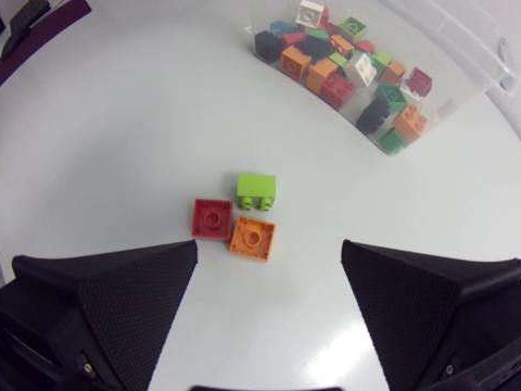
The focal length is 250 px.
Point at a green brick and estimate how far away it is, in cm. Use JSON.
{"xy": [254, 185], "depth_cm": 20.0}
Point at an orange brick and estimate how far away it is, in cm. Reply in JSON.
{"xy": [408, 124], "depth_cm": 21.0}
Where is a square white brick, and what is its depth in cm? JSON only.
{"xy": [360, 71], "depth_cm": 20.5}
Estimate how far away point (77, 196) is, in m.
0.208
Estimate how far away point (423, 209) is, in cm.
24.4
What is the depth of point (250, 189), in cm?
19.8
